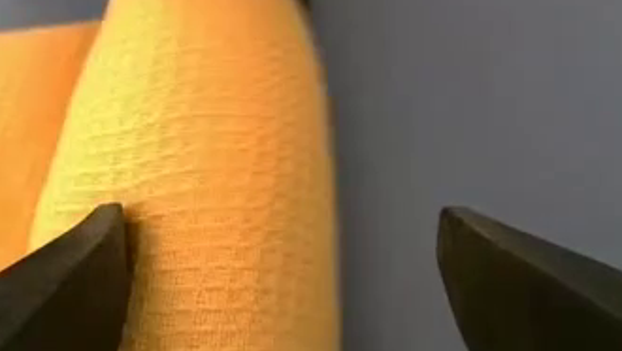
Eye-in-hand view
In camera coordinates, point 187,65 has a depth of 11.6 centimeters.
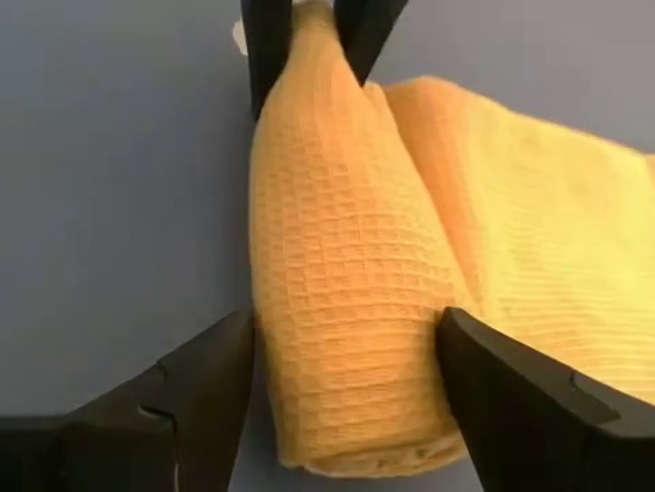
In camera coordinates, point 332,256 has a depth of 11.0 centimeters.
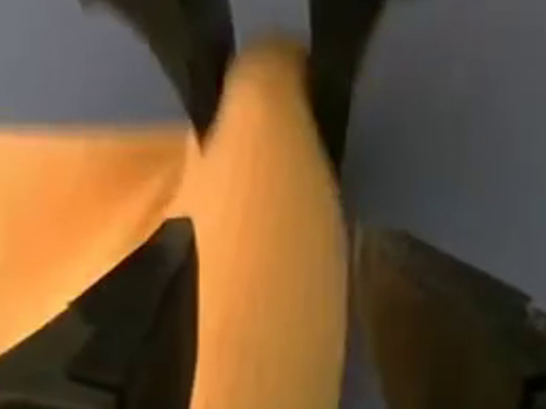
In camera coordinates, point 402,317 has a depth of 9.7 centimeters.
